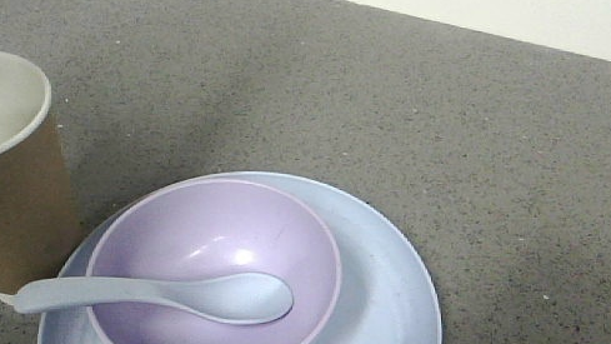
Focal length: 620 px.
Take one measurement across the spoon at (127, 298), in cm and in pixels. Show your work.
Real span ≈ 15.0 cm
Edge pixels: (13, 298), (293, 298)
Apparent span = 293 - 13 = 280 px
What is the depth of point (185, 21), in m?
0.58
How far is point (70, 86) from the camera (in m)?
0.51
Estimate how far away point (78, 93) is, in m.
0.51
